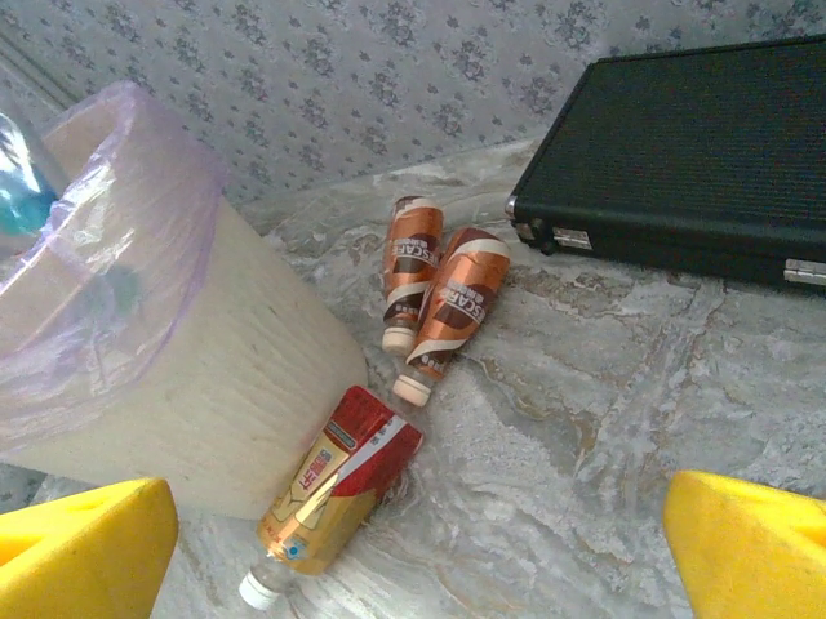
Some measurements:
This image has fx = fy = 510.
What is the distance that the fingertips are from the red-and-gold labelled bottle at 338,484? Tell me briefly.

The fingertips are 30.8 cm from the red-and-gold labelled bottle at 338,484.

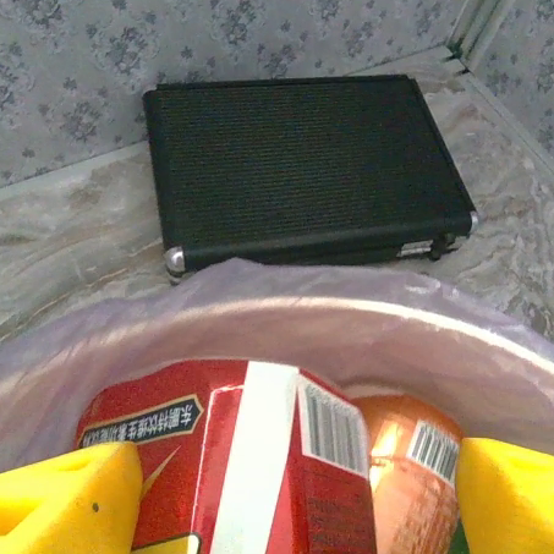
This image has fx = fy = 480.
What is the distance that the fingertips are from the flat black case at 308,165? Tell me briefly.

The fingertips are 39.2 cm from the flat black case at 308,165.

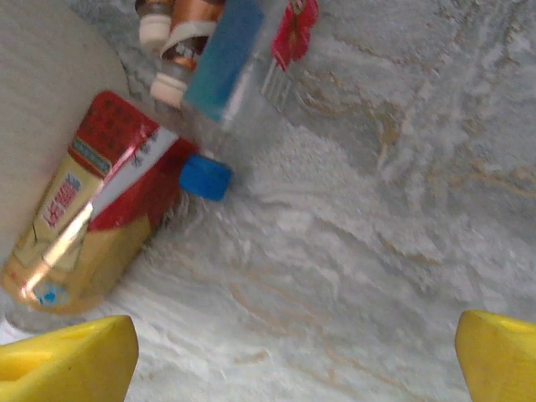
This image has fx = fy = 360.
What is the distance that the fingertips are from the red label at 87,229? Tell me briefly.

The fingertips are 17.3 cm from the red label at 87,229.

